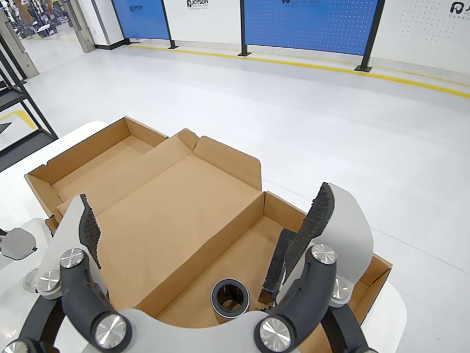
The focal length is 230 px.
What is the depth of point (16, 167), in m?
0.712
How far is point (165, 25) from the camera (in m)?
3.151
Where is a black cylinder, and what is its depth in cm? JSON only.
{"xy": [228, 299], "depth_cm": 32.7}
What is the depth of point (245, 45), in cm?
258.3
